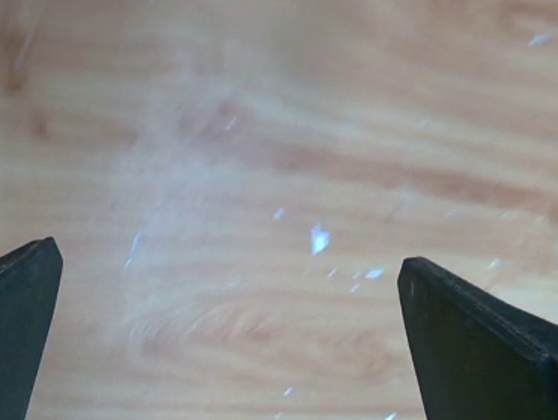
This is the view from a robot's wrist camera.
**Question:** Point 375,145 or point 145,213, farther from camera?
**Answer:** Point 375,145.

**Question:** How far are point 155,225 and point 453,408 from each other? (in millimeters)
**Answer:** About 172 millimetres, straight-line.

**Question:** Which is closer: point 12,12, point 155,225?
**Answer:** Point 12,12.

